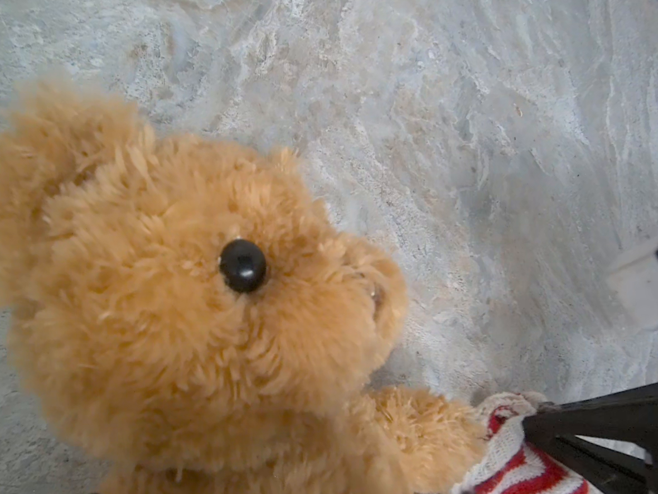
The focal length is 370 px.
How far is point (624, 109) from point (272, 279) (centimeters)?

48.1

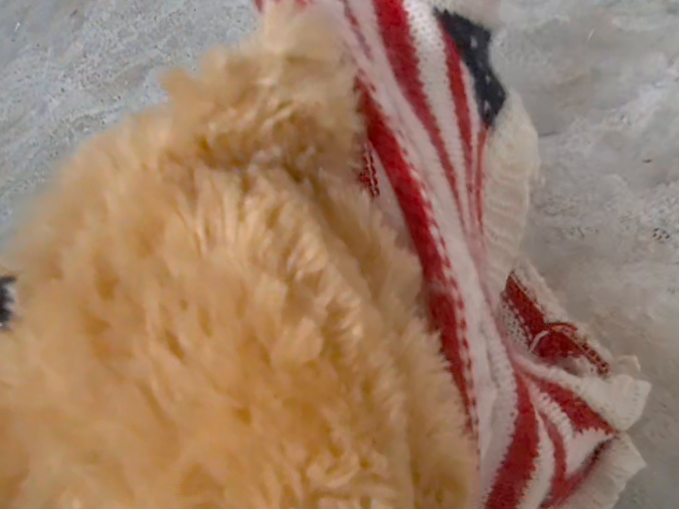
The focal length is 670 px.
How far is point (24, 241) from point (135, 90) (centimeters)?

24.2

